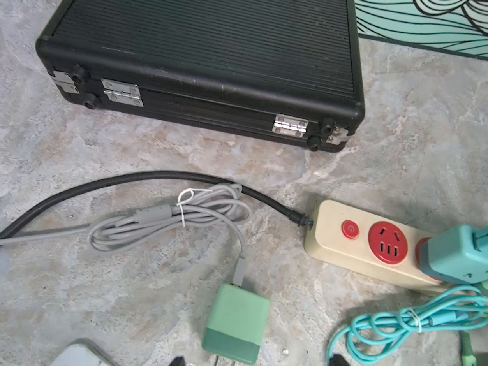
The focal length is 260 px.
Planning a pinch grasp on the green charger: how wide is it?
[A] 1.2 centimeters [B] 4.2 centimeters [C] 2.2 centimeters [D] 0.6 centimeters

[B]

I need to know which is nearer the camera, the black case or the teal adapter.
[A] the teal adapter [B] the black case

[A]

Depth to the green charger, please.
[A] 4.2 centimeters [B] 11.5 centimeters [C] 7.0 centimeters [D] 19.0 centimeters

[D]

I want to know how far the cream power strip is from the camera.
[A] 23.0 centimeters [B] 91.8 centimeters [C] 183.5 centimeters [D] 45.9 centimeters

[A]

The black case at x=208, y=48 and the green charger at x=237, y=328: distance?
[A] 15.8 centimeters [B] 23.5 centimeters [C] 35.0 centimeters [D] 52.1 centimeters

[B]

